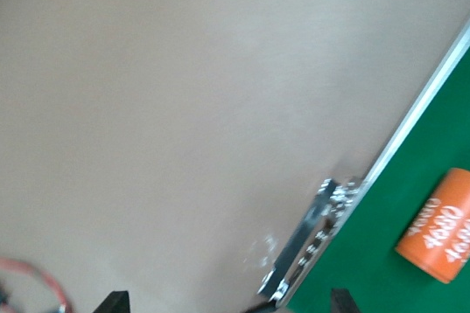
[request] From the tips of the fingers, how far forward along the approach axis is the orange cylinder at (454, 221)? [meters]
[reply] 0.100
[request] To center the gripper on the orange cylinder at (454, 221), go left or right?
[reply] right
